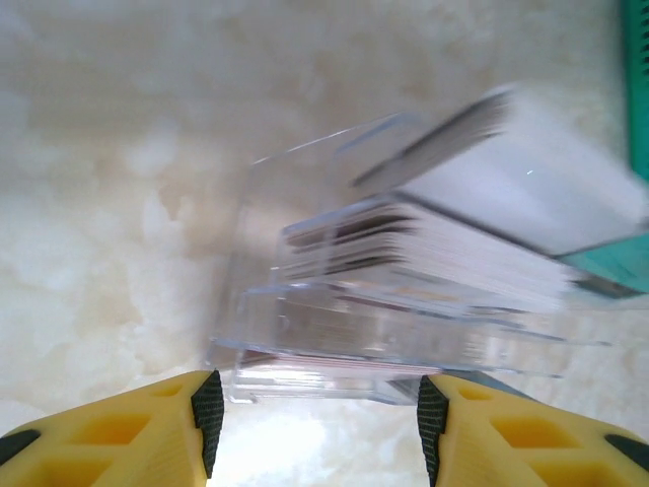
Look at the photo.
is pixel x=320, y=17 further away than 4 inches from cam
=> yes
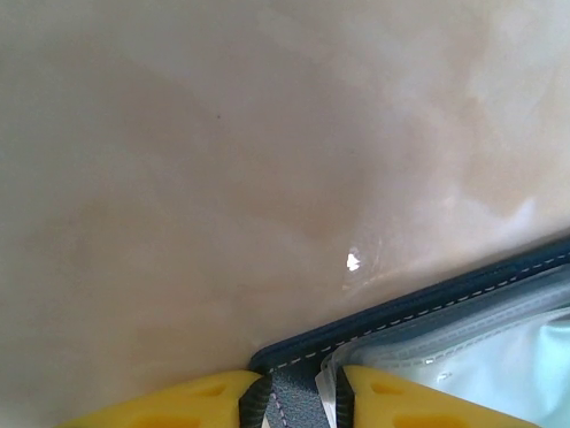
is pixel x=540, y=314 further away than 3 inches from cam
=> yes
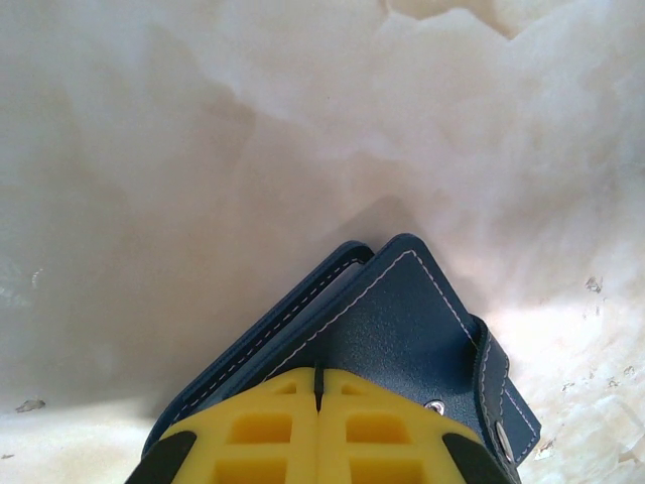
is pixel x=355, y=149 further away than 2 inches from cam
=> yes
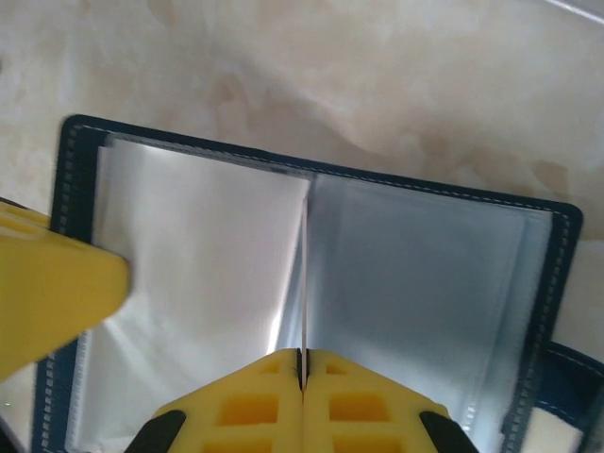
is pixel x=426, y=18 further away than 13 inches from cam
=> no
